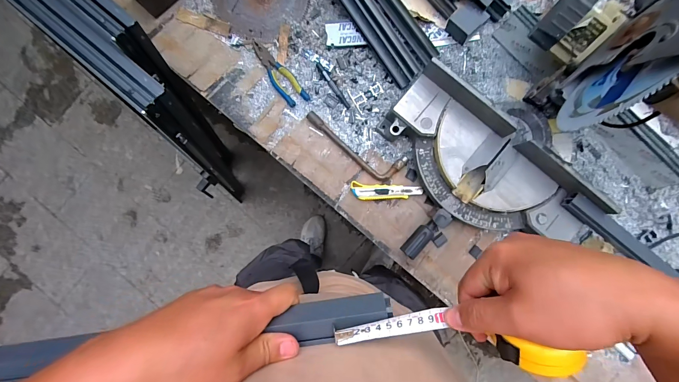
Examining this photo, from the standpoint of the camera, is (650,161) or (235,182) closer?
(650,161)

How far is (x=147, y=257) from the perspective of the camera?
4.567 ft

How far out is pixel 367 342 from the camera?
0.29 meters

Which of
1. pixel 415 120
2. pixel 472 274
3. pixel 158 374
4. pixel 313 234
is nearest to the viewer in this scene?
pixel 158 374

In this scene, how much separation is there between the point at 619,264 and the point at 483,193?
0.46 m

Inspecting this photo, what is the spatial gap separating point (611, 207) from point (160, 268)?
1588 millimetres

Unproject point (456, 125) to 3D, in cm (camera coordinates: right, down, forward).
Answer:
(25.4, -14.2, 66.6)

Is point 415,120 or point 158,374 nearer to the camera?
point 158,374

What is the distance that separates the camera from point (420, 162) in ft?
2.25

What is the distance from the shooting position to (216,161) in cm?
116.0

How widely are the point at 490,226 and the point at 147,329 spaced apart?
0.65 metres

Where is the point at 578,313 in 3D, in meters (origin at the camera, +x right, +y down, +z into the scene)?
(0.161, 0.082, 0.206)

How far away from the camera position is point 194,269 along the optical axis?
139.9 cm

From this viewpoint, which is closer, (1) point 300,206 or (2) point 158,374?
(2) point 158,374

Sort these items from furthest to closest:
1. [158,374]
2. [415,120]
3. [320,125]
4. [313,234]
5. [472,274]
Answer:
1. [313,234]
2. [320,125]
3. [415,120]
4. [472,274]
5. [158,374]

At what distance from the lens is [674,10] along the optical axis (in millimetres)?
410

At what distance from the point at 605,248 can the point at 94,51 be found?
3.608 feet

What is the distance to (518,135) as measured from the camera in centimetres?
66.4

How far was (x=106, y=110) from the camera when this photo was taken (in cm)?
142.7

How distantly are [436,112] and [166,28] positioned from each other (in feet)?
2.24

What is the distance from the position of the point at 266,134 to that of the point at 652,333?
0.70 meters

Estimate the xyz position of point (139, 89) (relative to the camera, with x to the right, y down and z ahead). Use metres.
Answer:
(-0.361, -0.182, 0.553)

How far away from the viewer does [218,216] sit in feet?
4.67
